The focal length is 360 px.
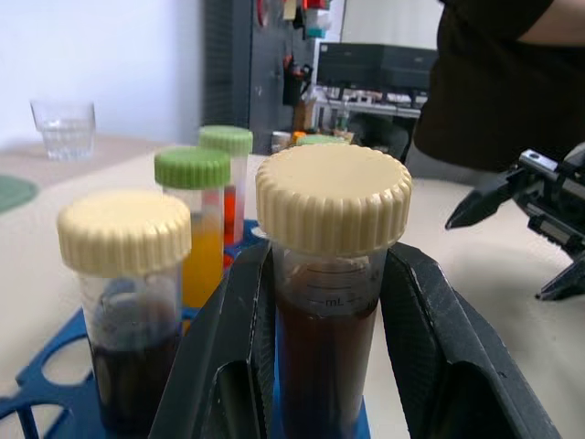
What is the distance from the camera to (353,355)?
0.086 meters

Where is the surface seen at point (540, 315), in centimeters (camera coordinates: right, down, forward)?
(19.9, 7.6, 28.6)

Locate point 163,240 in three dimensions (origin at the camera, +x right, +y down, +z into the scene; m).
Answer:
(-0.037, 0.005, 0.102)

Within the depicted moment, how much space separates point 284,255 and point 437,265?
33mm

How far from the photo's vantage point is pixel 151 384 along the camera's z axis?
120mm

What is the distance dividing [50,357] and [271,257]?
13.4cm

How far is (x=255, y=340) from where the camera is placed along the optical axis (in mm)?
62

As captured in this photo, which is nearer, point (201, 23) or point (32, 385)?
point (32, 385)

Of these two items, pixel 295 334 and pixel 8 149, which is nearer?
pixel 295 334

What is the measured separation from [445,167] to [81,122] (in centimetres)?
66.8

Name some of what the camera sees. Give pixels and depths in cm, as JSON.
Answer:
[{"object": "dark brown test tube", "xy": [329, 303], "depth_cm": 7.7}, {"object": "pale cap", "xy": [125, 236], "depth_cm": 9.8}]

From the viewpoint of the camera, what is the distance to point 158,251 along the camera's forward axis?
3.98 inches

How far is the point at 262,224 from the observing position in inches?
2.98

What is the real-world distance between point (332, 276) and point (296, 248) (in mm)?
11

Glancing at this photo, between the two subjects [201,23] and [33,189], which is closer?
[33,189]

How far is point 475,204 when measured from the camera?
0.243 m

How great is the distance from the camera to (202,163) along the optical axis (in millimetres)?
162

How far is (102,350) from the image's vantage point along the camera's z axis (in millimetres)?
114
